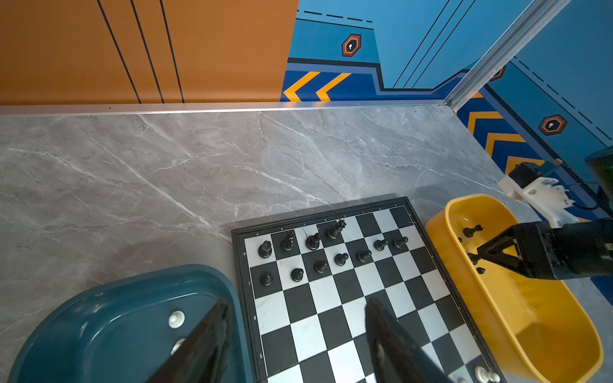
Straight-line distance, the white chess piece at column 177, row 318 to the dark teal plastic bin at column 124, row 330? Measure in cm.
approx. 5.1 cm

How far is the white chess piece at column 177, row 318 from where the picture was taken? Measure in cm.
approx. 24.2 cm

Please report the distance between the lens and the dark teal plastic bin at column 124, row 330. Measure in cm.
approx. 22.8 cm

